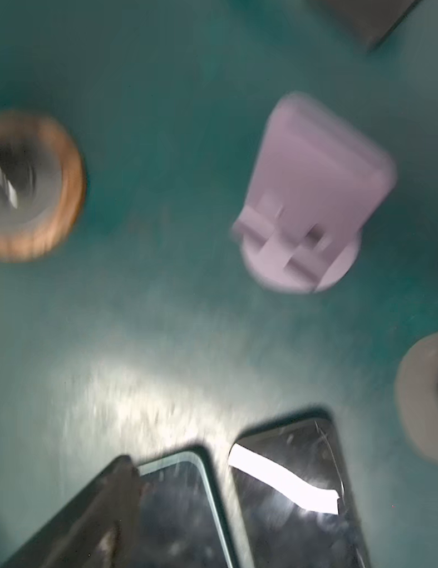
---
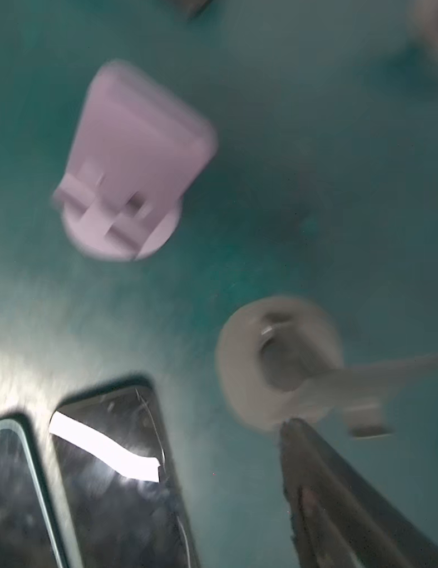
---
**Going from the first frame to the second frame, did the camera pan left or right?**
Right.

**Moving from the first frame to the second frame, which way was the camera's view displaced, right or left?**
Right.

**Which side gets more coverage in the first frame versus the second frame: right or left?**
Left.

